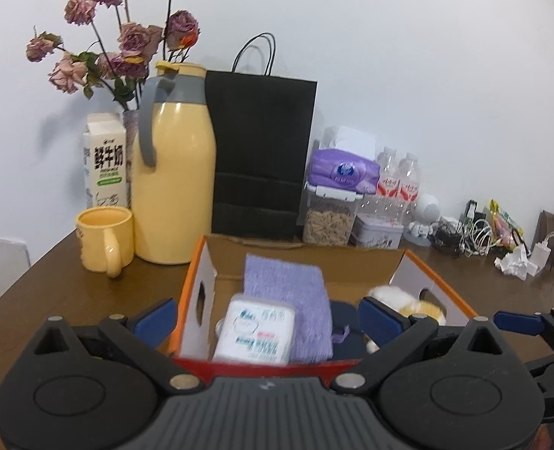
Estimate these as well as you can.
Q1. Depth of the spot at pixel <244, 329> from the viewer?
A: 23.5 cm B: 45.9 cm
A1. A

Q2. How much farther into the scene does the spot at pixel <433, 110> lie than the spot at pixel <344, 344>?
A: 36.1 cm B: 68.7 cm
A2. A

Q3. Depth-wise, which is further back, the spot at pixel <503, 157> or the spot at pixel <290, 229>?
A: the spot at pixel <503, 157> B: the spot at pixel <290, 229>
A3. A

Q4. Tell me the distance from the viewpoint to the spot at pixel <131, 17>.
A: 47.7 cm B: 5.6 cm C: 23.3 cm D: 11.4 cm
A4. A

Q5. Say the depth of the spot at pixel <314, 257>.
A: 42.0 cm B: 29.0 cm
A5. A

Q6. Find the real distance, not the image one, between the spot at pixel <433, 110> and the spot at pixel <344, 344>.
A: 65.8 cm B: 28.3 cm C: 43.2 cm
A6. A

